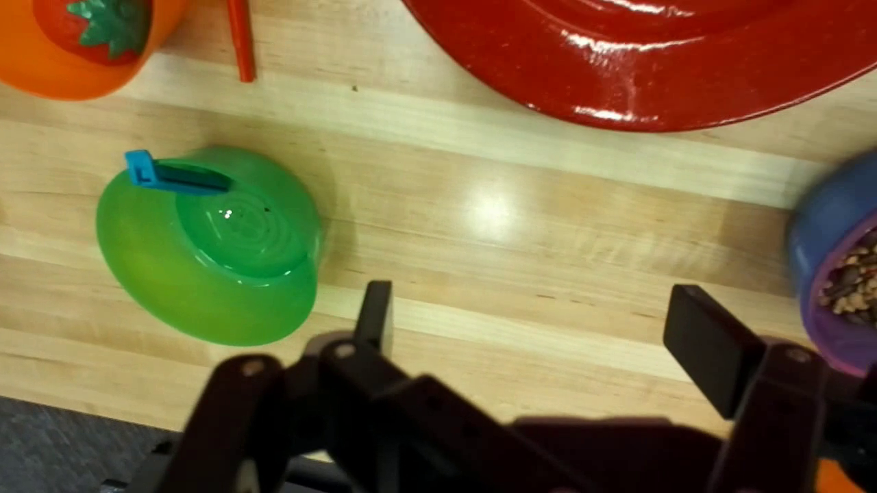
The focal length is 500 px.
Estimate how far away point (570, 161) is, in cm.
26.2
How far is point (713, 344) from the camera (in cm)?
13.3
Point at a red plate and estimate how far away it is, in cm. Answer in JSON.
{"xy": [637, 96], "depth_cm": 21.7}
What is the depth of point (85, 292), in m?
0.37
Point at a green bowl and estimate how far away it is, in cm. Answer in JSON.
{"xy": [199, 295], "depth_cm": 31.5}
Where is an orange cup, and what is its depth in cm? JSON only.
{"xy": [69, 82], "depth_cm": 24.0}
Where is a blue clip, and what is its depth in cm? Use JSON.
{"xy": [172, 179], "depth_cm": 24.5}
